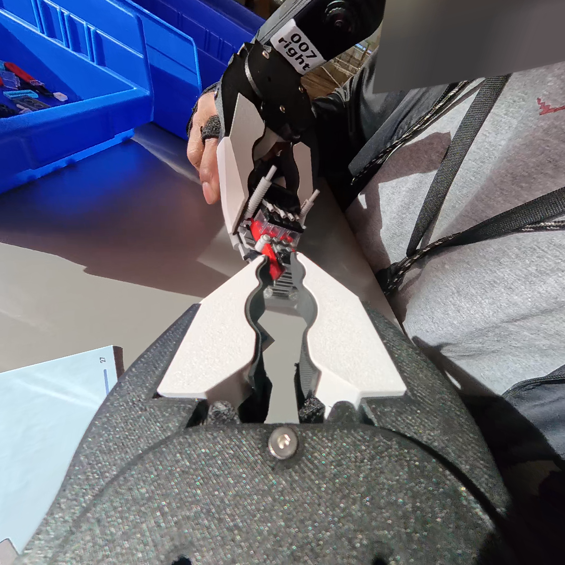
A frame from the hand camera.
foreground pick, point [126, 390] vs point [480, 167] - Point [126, 390]
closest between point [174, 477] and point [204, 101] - Point [174, 477]
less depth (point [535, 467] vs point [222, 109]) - Point [222, 109]
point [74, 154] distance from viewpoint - 0.19 metres
